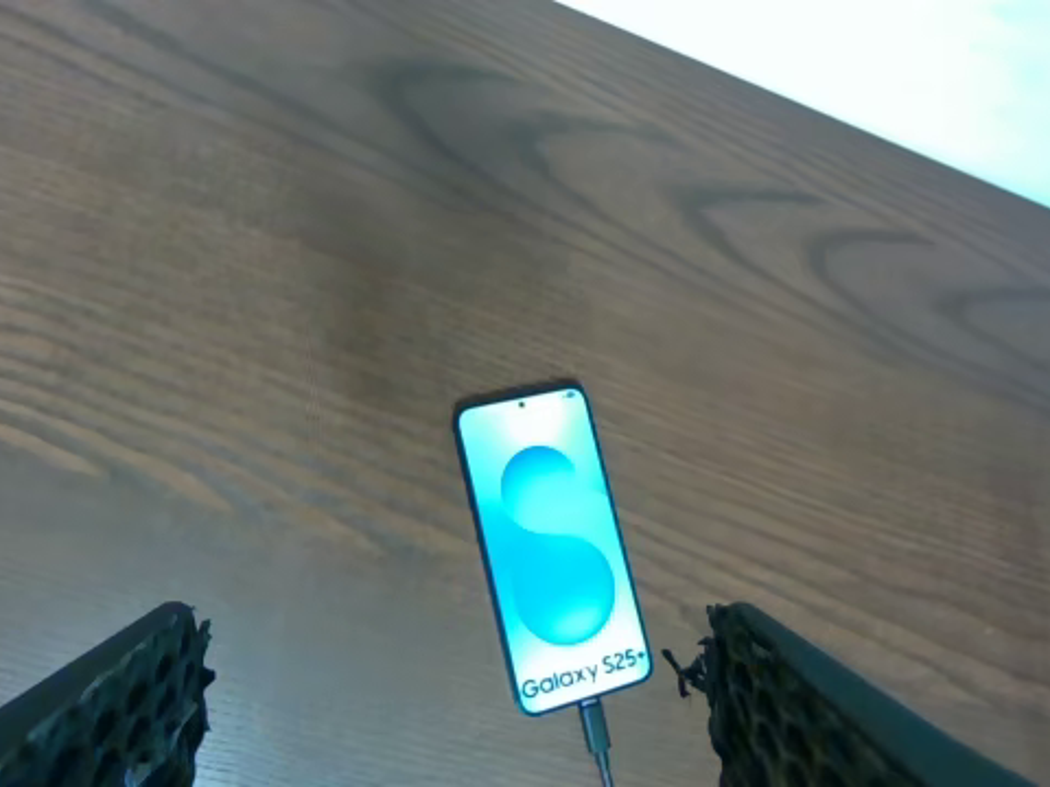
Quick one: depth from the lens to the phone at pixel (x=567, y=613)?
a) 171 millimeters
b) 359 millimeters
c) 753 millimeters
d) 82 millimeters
b)
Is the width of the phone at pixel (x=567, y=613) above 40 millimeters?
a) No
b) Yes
b)
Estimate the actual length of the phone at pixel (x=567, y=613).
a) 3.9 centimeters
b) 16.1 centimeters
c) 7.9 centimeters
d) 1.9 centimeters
b)
